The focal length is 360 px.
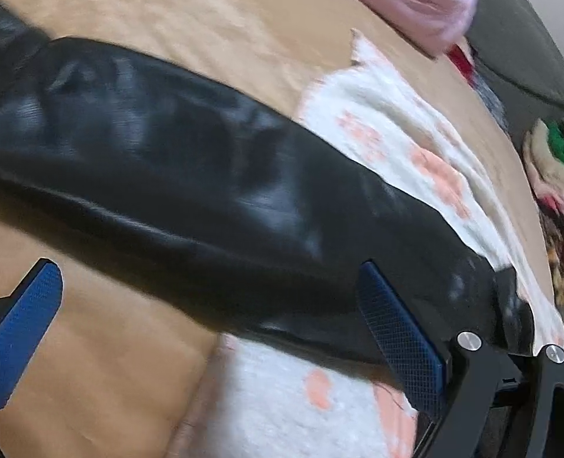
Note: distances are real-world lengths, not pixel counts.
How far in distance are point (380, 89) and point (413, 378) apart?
42.9cm

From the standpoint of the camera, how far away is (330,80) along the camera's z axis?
14.51 inches

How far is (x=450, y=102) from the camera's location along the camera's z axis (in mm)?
877

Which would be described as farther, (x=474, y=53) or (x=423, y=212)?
(x=474, y=53)

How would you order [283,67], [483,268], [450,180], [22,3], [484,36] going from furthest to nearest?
[484,36] > [450,180] > [483,268] > [283,67] > [22,3]

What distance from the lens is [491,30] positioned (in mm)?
1556

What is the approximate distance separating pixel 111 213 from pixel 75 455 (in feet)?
0.337

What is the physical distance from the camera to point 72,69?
141 millimetres

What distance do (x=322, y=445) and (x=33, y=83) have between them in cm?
23.6

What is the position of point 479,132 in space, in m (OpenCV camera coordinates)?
(0.647, -0.269, 1.012)

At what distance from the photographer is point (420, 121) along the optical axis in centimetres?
46.3

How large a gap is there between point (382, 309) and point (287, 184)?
13.3 centimetres

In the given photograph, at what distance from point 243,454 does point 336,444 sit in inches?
2.56

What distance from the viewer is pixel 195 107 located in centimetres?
20.0

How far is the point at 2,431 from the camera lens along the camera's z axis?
0.089 meters

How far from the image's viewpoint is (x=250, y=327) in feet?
0.581

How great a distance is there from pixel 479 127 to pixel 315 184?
1092mm

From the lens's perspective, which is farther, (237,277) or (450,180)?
(450,180)

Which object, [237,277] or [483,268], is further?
[483,268]

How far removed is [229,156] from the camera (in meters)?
0.202

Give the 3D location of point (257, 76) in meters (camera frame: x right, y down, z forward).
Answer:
(-0.019, -0.133, 0.297)

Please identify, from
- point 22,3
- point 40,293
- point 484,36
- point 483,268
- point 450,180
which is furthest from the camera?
point 484,36

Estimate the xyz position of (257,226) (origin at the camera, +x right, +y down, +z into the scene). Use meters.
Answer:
(-0.012, -0.001, 0.187)
